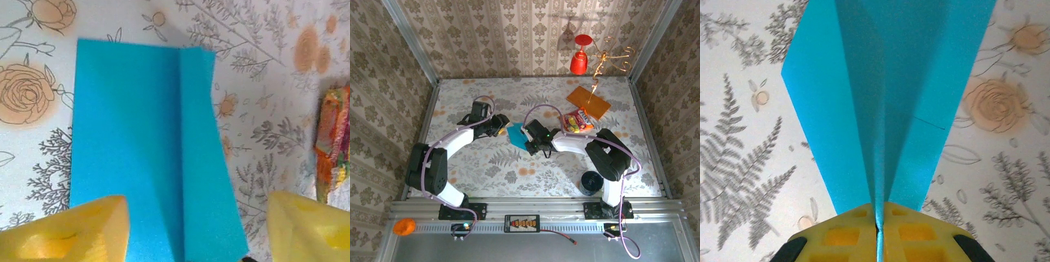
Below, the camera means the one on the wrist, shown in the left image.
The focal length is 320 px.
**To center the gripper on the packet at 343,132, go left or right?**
right

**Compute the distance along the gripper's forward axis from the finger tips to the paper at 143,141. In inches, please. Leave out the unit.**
3.3

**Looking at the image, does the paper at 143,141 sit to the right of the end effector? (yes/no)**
no

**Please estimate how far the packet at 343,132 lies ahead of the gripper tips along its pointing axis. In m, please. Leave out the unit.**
0.223

